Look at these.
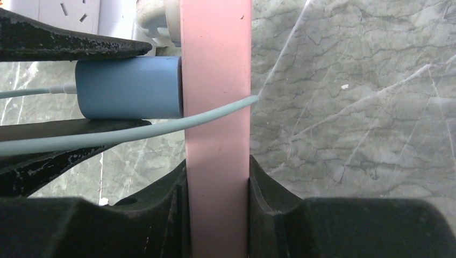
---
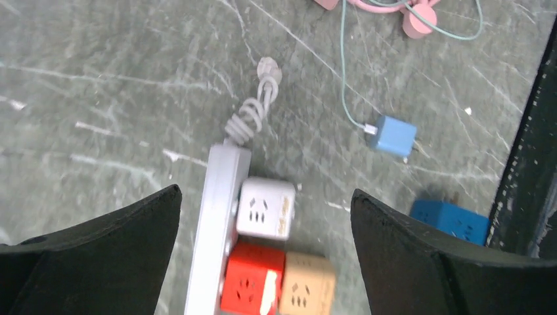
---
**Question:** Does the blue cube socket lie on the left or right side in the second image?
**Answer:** Right

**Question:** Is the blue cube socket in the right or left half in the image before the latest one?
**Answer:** Left

